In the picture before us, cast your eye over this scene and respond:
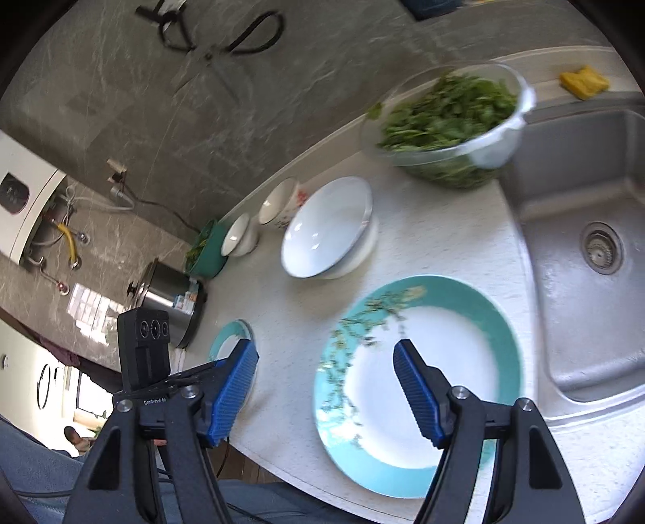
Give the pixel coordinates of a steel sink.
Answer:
[584, 282]

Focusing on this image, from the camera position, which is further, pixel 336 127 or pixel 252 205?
pixel 252 205

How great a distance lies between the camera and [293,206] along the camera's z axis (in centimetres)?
42.5

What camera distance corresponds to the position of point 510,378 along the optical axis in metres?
0.131

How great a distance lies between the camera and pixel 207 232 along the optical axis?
73.6cm

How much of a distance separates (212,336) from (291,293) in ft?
1.048

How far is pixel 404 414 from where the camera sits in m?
0.193

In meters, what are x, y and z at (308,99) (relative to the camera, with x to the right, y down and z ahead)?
(-0.026, -0.330, 0.383)

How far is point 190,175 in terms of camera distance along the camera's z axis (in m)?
0.570

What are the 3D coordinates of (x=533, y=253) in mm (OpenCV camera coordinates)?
(200, -19, 169)

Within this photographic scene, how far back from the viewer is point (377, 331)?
0.248m

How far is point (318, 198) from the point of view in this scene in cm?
37.5

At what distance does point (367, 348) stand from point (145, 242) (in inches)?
36.69

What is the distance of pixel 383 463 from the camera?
0.564 ft

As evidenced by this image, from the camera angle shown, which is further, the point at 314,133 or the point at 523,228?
the point at 314,133

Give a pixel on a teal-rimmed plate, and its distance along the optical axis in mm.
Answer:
(376, 396), 219 mm

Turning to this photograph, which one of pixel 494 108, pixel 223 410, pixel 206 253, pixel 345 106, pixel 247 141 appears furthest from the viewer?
pixel 206 253

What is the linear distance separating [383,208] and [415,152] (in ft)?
0.427

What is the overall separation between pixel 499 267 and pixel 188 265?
0.796 meters
